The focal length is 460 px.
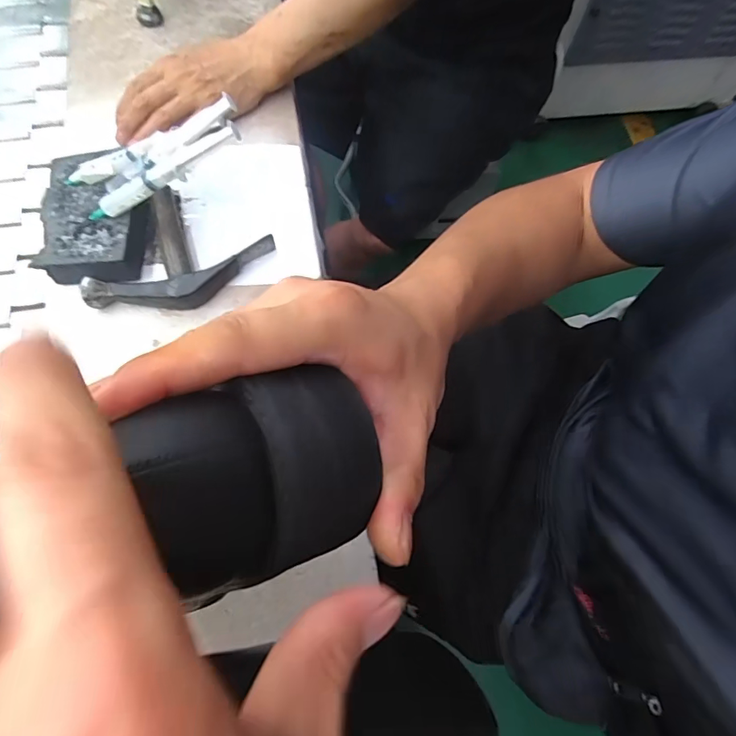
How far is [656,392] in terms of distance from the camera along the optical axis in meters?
0.320

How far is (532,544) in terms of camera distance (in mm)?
428

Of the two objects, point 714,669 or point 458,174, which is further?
point 458,174

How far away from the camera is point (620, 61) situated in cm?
127.8

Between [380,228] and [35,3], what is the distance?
1.960 feet

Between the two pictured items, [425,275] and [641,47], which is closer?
[425,275]

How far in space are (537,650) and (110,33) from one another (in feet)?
2.705

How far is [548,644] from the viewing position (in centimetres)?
41.3

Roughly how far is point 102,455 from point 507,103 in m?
0.949

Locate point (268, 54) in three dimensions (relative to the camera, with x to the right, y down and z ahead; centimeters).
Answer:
(-10.6, -33.6, 49.1)

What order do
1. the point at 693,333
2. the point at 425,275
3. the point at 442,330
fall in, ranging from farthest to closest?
1. the point at 693,333
2. the point at 425,275
3. the point at 442,330

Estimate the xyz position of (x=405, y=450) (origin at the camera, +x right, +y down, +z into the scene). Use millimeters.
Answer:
(15, 34, 186)

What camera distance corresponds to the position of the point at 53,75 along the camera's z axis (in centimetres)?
58.5

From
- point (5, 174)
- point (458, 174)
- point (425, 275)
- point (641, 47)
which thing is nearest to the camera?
point (425, 275)

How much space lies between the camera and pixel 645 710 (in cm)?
36.4

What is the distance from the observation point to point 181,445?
134 millimetres

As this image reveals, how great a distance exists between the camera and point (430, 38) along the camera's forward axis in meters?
0.764

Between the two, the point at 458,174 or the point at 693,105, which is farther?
the point at 693,105

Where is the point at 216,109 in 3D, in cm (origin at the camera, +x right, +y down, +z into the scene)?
(-12.4, -21.3, 37.7)

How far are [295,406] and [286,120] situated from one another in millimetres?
467

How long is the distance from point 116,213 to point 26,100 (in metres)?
0.336

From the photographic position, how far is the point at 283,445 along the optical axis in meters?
0.146

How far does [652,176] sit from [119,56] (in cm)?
58.6
